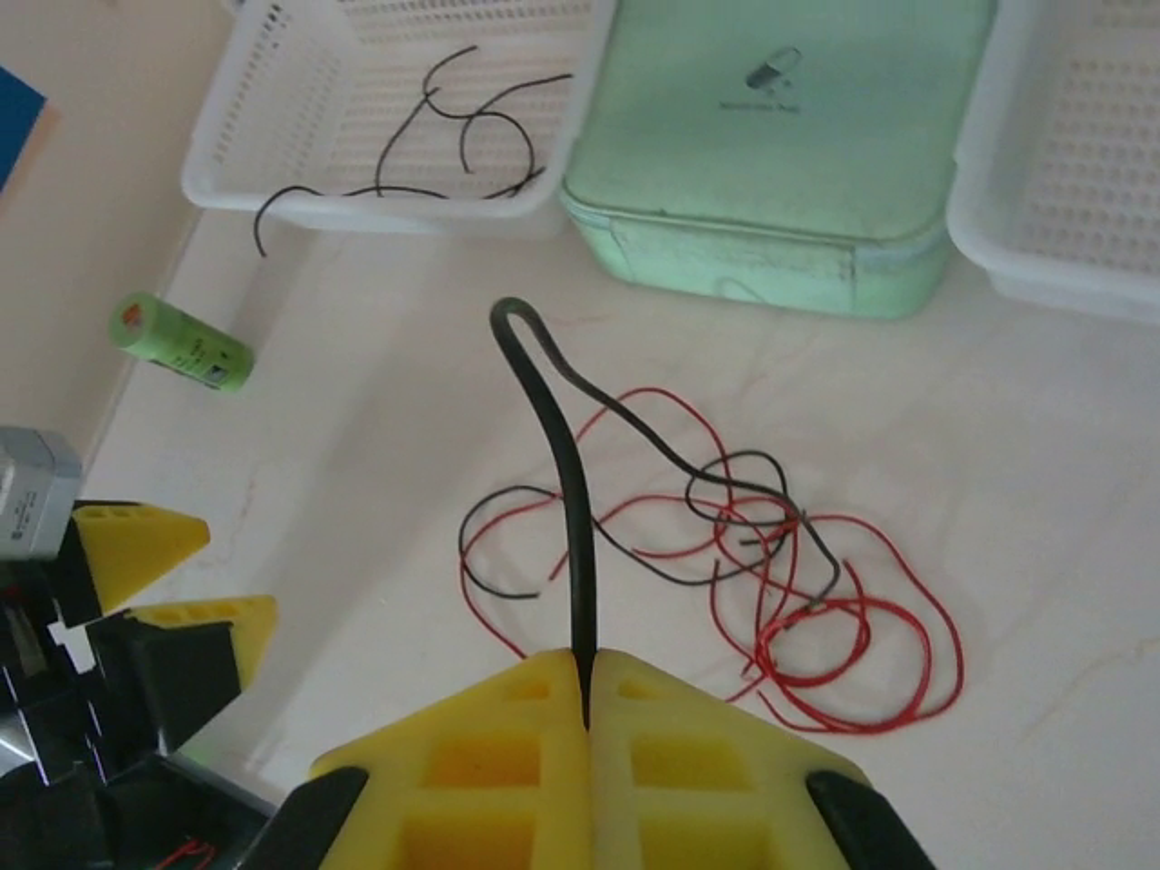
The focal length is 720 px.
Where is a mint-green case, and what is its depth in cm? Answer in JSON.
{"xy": [763, 158], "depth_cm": 43.7}
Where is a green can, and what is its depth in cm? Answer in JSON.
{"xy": [154, 330], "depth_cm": 55.5}
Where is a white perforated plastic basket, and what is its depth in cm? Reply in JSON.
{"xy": [319, 77], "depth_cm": 67.2}
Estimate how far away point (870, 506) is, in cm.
44.8
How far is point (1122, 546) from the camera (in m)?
0.40
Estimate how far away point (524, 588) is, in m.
0.51
